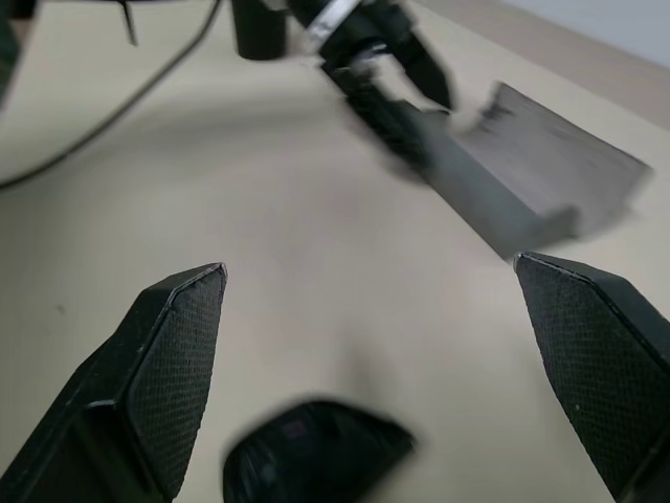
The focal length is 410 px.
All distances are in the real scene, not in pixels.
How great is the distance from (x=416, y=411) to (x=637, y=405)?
0.394 ft

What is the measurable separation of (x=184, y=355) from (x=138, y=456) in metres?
0.018

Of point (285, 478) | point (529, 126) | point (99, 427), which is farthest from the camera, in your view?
point (529, 126)

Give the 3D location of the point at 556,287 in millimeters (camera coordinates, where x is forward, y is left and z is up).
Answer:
(85, -46, -8)

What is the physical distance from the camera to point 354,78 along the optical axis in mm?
274

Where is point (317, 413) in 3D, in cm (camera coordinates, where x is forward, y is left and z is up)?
(16.8, 0.5, -6.6)

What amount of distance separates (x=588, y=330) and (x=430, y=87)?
0.911 ft

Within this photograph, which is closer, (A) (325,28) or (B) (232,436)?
(B) (232,436)

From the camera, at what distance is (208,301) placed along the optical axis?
89 mm

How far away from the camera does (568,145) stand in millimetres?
302

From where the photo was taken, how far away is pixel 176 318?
72 mm

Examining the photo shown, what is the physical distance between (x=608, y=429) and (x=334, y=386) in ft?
0.406

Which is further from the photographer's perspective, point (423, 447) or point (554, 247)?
point (554, 247)

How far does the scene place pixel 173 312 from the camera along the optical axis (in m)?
0.071

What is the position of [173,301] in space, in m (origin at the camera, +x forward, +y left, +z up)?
(0.072, 0.028, -0.009)

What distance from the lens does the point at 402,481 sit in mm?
153

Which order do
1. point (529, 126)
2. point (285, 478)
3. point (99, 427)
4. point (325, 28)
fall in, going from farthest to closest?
point (529, 126), point (325, 28), point (285, 478), point (99, 427)

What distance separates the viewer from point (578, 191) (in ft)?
0.979

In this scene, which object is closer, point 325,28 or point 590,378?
point 590,378

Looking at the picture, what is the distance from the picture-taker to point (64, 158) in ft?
0.956

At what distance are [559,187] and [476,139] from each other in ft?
0.268

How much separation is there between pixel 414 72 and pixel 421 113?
3.2cm

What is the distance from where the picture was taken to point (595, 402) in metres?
0.071
